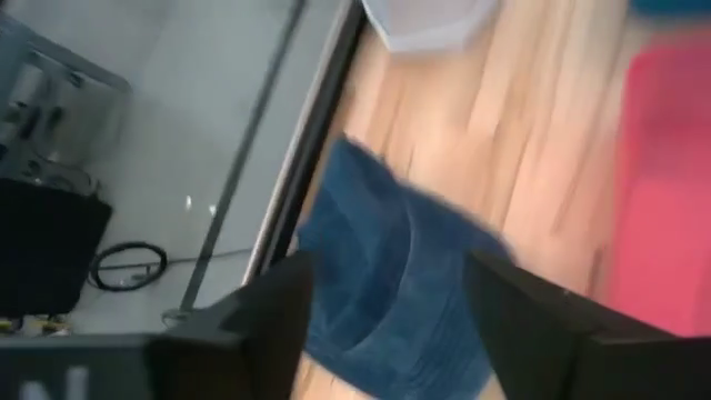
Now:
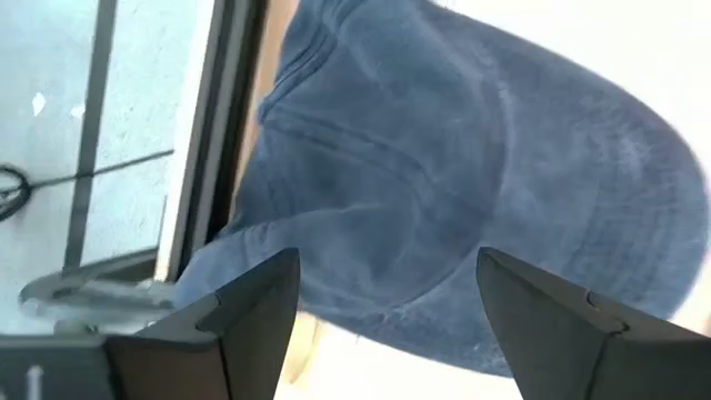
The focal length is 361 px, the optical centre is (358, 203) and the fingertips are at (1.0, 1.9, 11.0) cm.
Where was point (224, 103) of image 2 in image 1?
[283, 217]
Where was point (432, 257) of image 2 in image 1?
[360, 317]
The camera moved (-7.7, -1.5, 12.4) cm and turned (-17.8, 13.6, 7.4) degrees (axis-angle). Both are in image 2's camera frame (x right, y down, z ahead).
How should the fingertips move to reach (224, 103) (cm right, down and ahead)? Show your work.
Same point in image 1: (283, 217)
Lens distortion: too large to triangulate
Depth ~ 16.4 cm
Right of the camera = (x - centre x) * depth / focal length = (224 - 358) * 16.4 / 361 = -6.1 cm
Down from the camera = (y - centre y) * depth / focal length = (103 - 203) * 16.4 / 361 = -4.5 cm
Offset = (right, down, depth) - fingertips = (-6.1, -4.5, 16.4) - (1.0, 1.9, 11.0) = (-7.1, -6.4, 5.4) cm
Between the fingers? no
